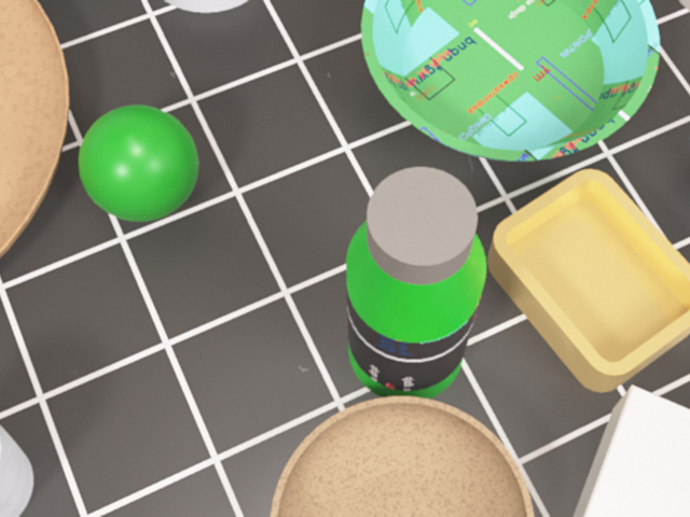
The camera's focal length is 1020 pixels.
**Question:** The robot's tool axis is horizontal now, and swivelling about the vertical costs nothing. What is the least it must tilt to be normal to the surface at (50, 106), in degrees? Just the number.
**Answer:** 67

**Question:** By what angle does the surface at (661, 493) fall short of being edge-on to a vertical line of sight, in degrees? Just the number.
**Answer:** 90

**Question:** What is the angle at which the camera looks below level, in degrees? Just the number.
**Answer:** 65

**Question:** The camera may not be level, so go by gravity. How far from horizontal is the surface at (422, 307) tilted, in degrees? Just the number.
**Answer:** 69

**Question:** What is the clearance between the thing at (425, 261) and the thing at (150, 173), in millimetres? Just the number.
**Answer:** 75

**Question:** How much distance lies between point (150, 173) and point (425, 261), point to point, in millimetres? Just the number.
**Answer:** 132

